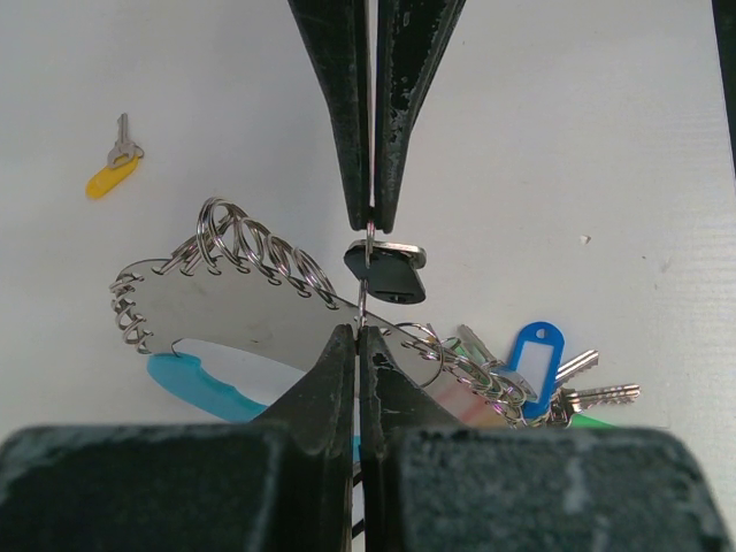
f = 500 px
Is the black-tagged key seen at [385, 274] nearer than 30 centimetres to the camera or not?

yes

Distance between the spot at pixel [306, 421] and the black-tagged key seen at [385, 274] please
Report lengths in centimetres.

6.5 centimetres

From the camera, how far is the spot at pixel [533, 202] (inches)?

10.7 inches

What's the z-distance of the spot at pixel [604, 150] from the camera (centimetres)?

26.9 centimetres

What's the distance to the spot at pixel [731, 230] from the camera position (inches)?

9.4 inches

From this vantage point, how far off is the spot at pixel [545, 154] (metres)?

0.278 metres

